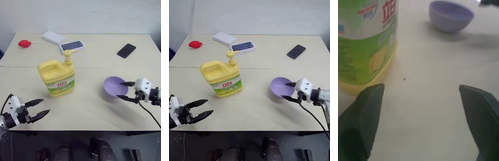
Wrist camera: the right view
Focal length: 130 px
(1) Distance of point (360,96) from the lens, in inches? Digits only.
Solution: 2.9
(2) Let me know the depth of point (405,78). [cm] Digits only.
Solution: 22.6
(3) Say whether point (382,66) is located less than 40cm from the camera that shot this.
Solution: yes
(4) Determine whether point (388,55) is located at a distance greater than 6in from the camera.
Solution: yes
